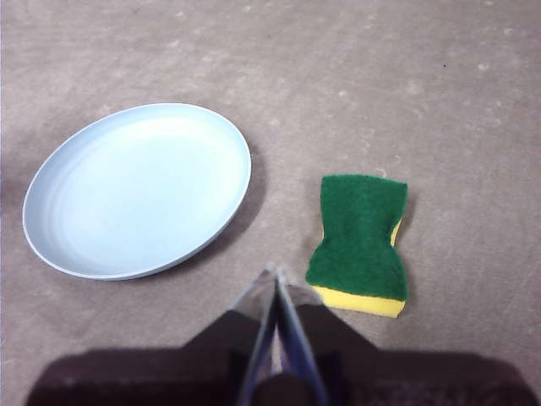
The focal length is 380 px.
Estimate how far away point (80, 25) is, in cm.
57.9
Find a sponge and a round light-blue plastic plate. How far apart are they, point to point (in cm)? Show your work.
Sponge: at (356, 270), depth ≈ 26.0 cm
Round light-blue plastic plate: at (138, 190), depth ≈ 35.8 cm
Offset across the image ≈ 19.3 cm
Depth offset = 35.8 − 26.0 = 9.8 cm
Total distance = √(offset across the image² + depth offset²) = √(19.3² + 9.8²) = 21.6 cm
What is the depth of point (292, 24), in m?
0.524
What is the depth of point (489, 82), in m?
0.410
